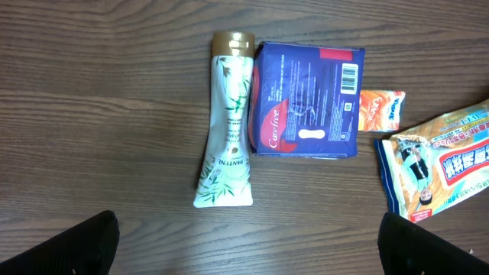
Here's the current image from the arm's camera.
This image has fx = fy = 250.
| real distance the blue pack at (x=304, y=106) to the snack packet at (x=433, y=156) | 20.2 centimeters |
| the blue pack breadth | 11.9 centimeters |
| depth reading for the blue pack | 26.8 centimeters |
